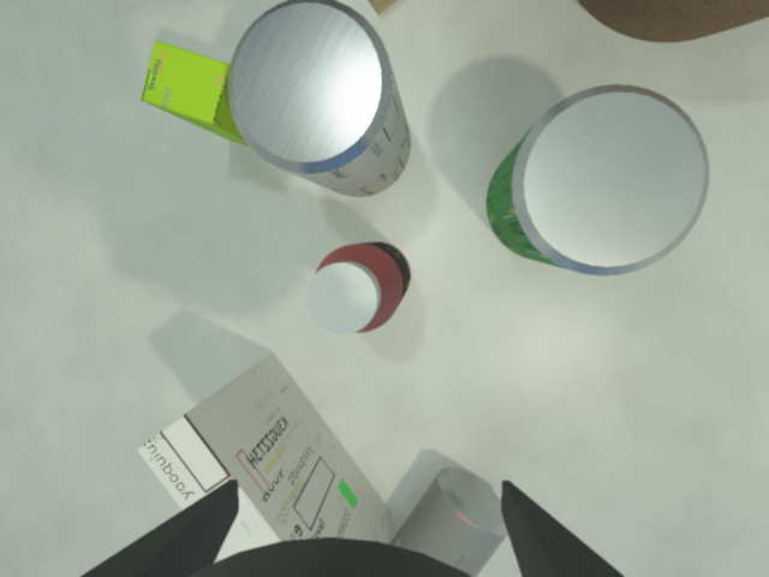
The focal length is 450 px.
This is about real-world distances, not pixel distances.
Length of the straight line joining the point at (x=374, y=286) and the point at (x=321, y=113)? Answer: 0.070 m.
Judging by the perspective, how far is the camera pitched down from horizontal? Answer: 80 degrees.
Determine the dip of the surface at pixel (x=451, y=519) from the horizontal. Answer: 30 degrees.
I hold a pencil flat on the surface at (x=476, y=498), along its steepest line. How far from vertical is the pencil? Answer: 0 degrees.
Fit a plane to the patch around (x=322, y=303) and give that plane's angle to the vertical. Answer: 90 degrees.
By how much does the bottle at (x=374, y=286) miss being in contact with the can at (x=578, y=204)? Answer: 0.057 m.
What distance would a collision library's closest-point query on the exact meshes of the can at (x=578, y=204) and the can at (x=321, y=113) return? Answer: 0.053 m.
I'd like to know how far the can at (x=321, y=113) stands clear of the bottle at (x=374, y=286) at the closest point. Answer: 0.029 m.
